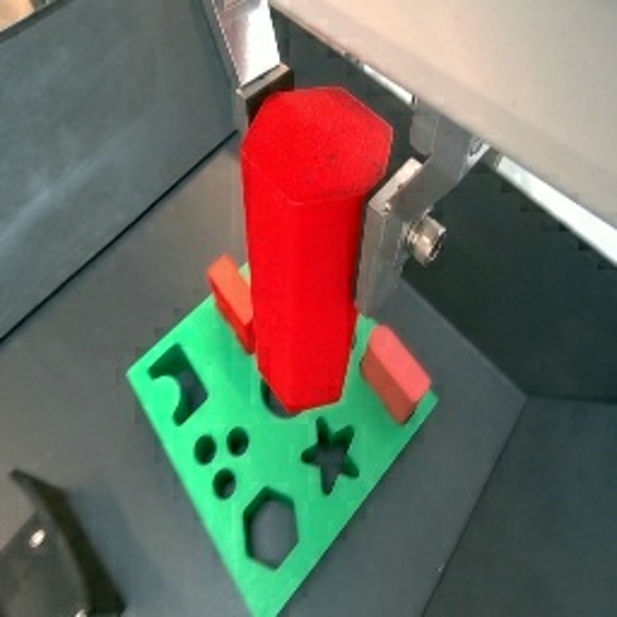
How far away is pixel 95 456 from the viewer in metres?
0.406

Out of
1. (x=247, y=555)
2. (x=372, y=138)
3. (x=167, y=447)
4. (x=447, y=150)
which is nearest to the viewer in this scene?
(x=447, y=150)

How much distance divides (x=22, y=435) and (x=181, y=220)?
0.268 metres

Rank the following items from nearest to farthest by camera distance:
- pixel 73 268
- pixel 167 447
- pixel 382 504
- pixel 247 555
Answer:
pixel 247 555
pixel 167 447
pixel 382 504
pixel 73 268

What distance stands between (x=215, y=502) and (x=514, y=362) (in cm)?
34.8

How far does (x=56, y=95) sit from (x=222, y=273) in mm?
300

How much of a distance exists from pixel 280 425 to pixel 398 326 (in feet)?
0.612

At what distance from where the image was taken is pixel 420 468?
0.407m

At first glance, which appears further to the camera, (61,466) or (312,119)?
(61,466)

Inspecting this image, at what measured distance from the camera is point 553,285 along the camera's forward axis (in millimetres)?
367

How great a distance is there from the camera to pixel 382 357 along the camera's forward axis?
13.62 inches

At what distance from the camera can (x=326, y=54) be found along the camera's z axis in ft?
1.451

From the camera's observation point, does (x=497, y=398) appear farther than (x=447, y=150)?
Yes

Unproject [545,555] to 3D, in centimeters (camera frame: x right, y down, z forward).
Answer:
(21.0, 15.9, 31.9)

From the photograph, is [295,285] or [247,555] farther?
[247,555]

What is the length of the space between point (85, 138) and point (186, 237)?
157 mm

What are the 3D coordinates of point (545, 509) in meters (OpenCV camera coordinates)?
(0.226, 0.140, 0.344)

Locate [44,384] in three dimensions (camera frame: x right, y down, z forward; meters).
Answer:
(-0.300, 0.067, 0.435)

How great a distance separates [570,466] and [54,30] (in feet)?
2.239

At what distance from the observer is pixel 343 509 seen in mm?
344

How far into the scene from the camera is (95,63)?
0.486 meters

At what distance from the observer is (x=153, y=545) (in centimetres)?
37.5

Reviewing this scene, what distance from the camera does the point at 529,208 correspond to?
0.357 m
